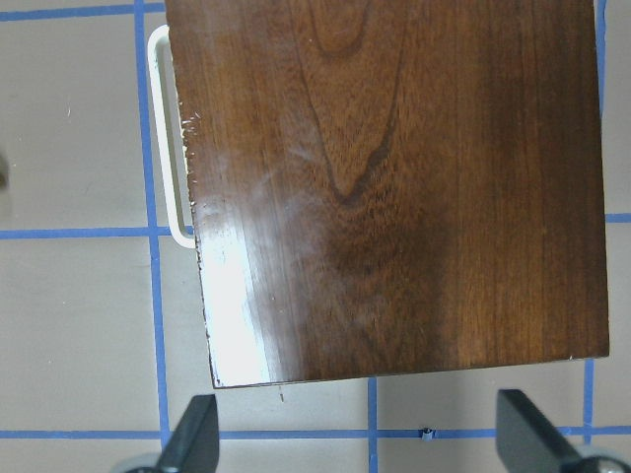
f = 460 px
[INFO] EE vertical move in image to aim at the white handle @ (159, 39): Up.
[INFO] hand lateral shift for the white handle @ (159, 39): Left by 5 inches.
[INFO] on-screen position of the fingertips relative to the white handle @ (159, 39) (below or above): Below.
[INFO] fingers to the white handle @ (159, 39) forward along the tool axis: 8 inches.
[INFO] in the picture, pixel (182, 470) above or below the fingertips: Below.
